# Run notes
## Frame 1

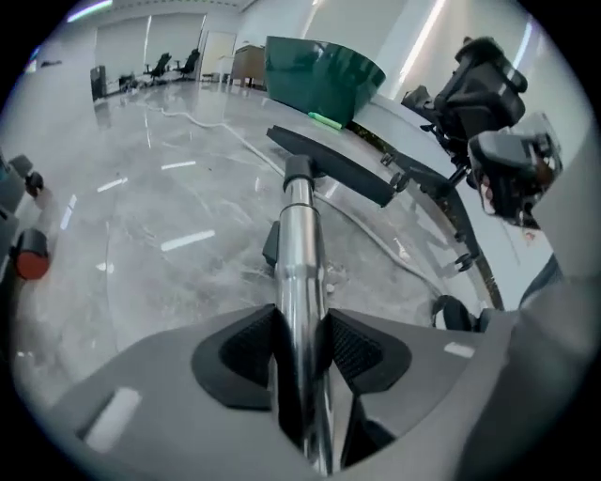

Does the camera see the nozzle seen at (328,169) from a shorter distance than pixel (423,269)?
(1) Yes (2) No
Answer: (1) Yes
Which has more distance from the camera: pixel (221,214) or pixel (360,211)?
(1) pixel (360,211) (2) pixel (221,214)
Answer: (1) pixel (360,211)
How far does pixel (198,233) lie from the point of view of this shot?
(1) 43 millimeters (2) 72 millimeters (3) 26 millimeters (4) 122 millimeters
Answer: (4) 122 millimeters
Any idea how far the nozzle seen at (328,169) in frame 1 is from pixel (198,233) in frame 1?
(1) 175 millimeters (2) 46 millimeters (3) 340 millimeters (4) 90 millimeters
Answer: (1) 175 millimeters
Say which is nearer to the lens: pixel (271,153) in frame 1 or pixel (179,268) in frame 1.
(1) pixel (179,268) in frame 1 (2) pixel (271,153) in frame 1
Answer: (1) pixel (179,268) in frame 1
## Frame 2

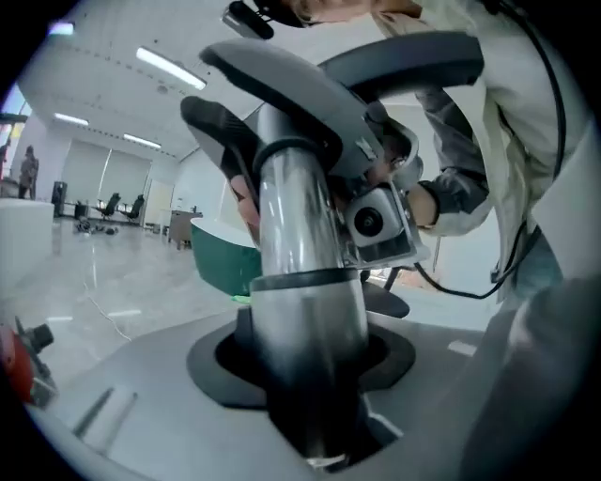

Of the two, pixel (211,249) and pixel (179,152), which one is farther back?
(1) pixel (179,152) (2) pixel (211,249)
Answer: (1) pixel (179,152)
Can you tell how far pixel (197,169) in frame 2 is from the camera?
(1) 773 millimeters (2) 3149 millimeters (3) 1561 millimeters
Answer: (2) 3149 millimeters
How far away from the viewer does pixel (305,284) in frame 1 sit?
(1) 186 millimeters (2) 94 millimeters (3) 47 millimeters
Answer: (2) 94 millimeters
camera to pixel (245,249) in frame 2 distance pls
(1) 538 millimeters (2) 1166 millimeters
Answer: (2) 1166 millimeters
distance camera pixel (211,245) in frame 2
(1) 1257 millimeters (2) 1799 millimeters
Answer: (1) 1257 millimeters
